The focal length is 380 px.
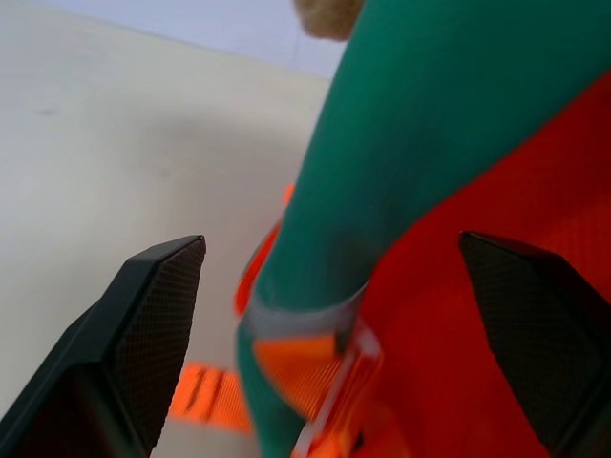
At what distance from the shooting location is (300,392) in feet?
0.354

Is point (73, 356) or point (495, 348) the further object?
point (495, 348)

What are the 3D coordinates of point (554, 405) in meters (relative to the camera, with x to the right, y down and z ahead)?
(0.045, 0.032, 0.067)

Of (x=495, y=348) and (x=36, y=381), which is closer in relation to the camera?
(x=36, y=381)

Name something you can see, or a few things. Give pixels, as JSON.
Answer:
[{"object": "teal padded strap", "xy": [383, 192]}]

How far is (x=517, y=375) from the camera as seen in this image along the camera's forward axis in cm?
7.7

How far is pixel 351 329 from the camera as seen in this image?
0.107 metres

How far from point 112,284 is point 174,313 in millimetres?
15

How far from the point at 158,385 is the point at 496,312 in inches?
2.90

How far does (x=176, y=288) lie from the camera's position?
8.1 cm

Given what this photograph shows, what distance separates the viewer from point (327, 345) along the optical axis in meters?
0.104

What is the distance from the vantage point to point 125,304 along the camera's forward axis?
0.064 m

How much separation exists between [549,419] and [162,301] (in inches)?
2.97

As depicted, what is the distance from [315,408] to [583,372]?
0.068 metres

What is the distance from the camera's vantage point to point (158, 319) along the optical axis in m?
0.071

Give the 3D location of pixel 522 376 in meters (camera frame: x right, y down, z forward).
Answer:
(0.045, 0.030, 0.076)

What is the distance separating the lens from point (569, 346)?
0.063 m
